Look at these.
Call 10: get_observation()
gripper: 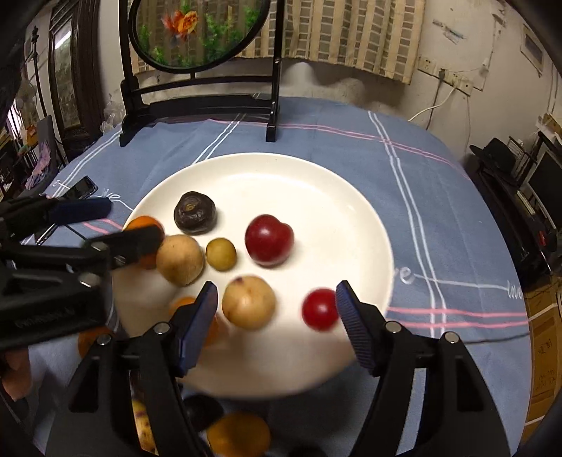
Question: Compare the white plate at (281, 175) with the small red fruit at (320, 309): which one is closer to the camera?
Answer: small red fruit

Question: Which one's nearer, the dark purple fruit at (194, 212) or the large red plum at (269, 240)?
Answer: large red plum

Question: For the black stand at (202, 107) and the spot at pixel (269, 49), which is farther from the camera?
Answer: spot at pixel (269, 49)

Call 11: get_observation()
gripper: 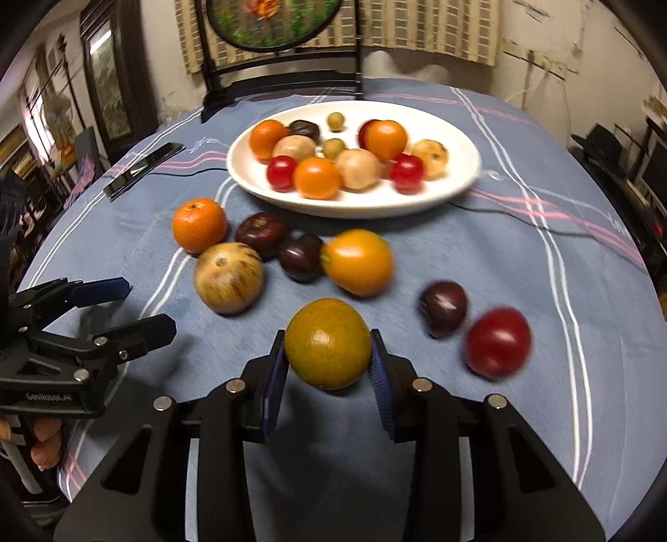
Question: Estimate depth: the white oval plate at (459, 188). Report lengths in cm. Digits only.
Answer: 16.4

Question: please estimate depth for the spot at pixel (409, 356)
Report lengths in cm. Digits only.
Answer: 12.9

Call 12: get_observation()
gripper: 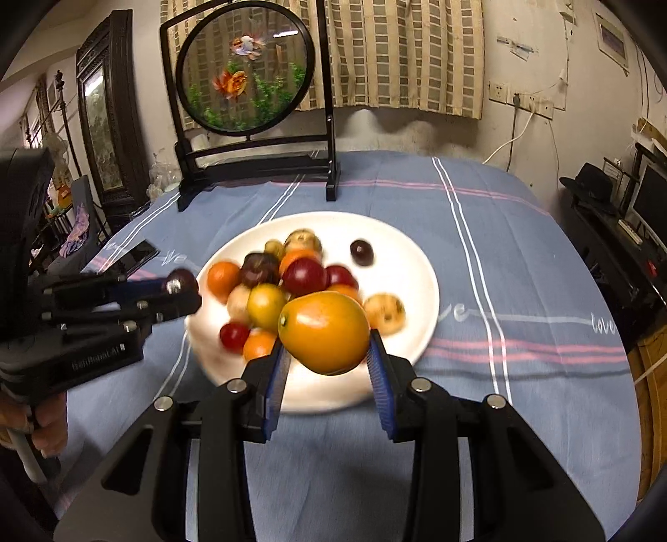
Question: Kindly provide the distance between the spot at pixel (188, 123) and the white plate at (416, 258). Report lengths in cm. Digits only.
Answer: 135.0

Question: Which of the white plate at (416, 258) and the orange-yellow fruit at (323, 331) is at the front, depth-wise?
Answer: orange-yellow fruit

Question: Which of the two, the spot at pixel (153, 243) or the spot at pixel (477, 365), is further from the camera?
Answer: spot at pixel (153, 243)

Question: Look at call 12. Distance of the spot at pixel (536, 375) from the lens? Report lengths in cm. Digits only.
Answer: 16.4

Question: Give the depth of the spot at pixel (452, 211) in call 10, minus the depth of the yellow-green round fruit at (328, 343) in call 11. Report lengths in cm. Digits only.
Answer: 14.8

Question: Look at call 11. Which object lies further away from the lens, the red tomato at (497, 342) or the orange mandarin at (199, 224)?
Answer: orange mandarin

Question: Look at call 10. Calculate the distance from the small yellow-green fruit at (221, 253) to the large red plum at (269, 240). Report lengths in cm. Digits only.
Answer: 4.2

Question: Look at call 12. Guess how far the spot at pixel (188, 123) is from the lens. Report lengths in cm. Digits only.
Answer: 101.8

